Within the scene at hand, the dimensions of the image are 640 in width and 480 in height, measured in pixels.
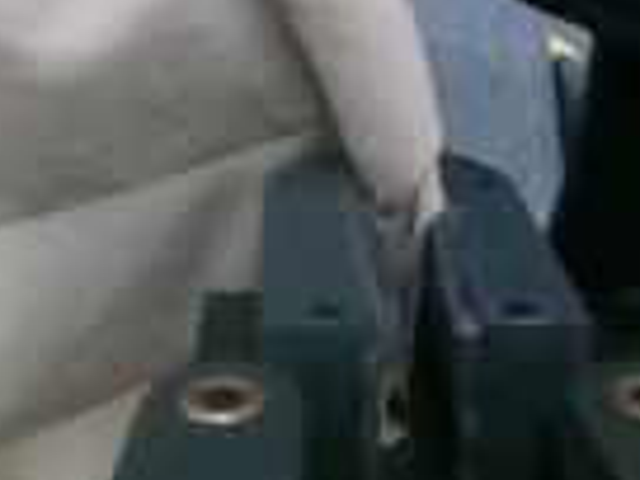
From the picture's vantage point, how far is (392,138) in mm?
121

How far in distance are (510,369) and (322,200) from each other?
0.034 m

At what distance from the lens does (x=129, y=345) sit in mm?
157

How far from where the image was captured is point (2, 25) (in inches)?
5.20

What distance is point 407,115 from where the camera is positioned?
0.400 ft

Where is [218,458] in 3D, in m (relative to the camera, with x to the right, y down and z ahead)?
(-0.007, 0.014, 0.067)

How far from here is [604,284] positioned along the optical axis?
36.0 centimetres

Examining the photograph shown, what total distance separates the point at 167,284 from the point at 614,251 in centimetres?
22.8

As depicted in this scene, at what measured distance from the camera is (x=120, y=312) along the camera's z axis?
0.151 metres

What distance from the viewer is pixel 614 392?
2.96 inches

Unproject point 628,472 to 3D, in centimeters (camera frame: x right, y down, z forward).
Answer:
(1.9, 1.5, 6.6)

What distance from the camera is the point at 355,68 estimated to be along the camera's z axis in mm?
121

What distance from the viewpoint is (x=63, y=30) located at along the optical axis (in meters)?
0.134

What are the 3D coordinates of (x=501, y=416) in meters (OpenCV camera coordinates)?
(0.014, 0.014, 0.083)
